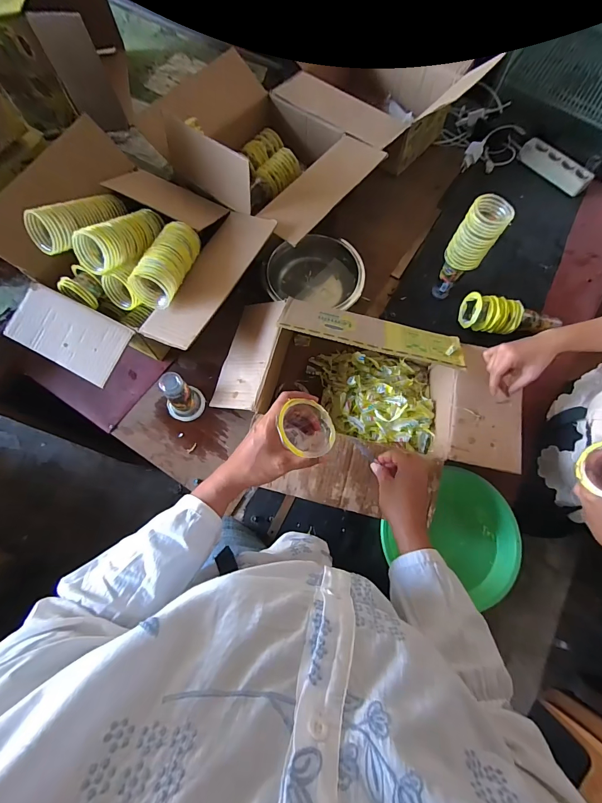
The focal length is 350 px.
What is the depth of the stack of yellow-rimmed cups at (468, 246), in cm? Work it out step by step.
Edge pixels: (502, 197), (435, 298)
True span ≈ 25.3 cm
Span in pixels = √((502 − 435)² + (298 − 197)²) = 121 px
Distance from the camera = focal length × true span / span in pixels = 350 × 25.3 / 121 = 73.2 cm
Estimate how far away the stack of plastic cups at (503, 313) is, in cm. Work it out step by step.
Edge pixels: (459, 306), (561, 325)
True span ≈ 23.2 cm
Span in pixels = √((561 − 459)² + (325 − 306)²) = 104 px
Distance from the camera = focal length × true span / span in pixels = 350 × 23.2 / 104 = 78.1 cm
